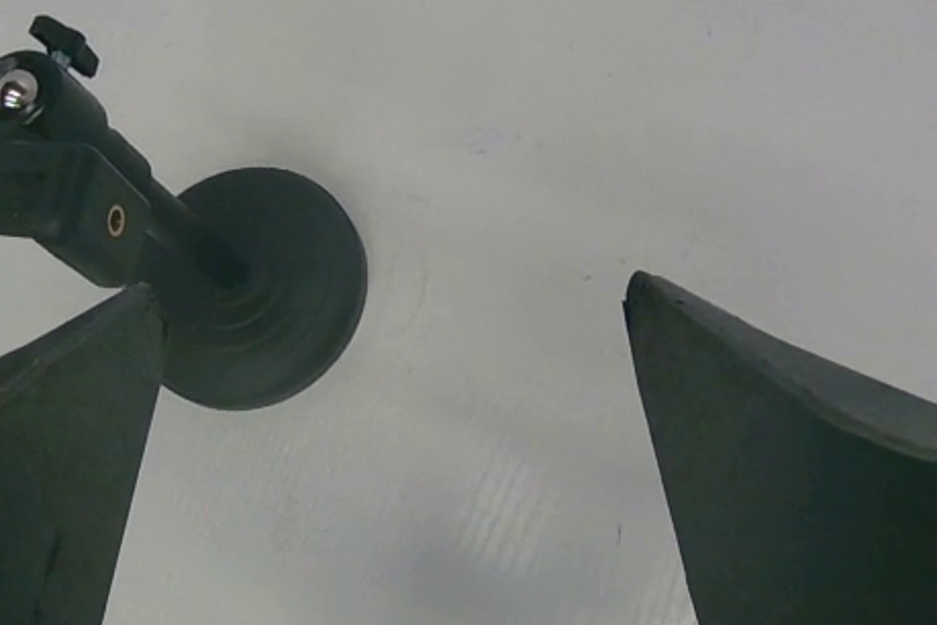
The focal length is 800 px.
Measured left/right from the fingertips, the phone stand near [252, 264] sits 6.4 cm left.
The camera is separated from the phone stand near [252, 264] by 34.8 cm.
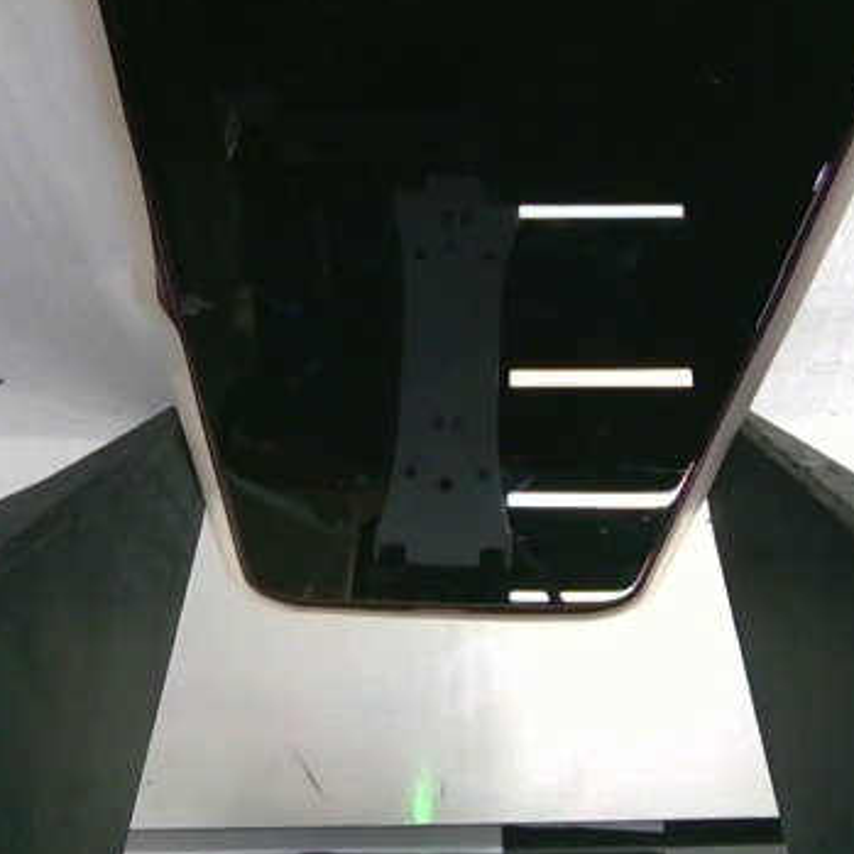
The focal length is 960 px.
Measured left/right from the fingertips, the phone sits 0.5 cm right.
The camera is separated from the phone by 8.5 cm.
